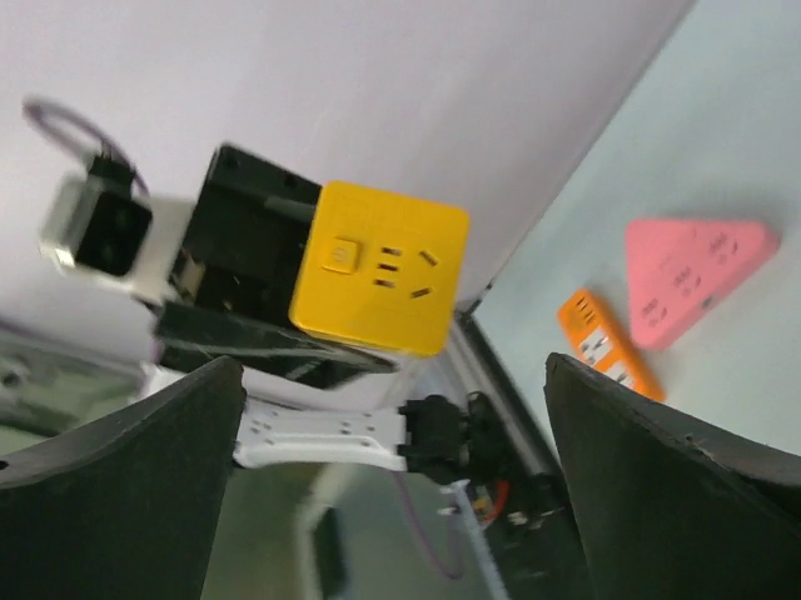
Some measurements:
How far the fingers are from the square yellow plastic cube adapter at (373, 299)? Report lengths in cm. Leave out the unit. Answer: 5.8
